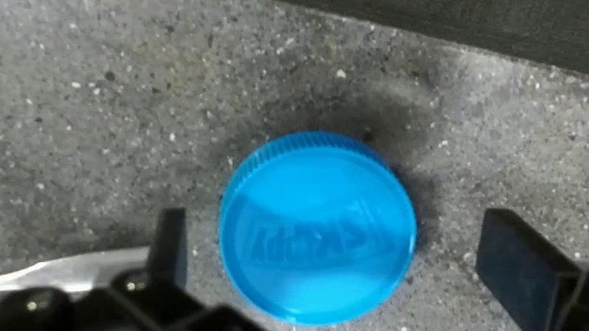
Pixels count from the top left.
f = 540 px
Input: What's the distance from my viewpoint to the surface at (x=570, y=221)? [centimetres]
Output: Along the camera's viewing axis, the surface at (x=570, y=221) is 23.1 cm out.
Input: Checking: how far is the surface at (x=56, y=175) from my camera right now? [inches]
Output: From the lens, the surface at (x=56, y=175) is about 7.8 in away.
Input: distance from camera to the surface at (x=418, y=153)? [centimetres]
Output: From the viewpoint of this photo, the surface at (x=418, y=153) is 21.5 cm away.
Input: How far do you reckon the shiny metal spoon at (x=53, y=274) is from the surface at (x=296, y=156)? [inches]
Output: As the crow flies, the shiny metal spoon at (x=53, y=274) to the surface at (x=296, y=156) is 4.1 in.
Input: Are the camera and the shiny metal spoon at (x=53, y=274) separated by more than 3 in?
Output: yes
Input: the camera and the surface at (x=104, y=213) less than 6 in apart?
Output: no
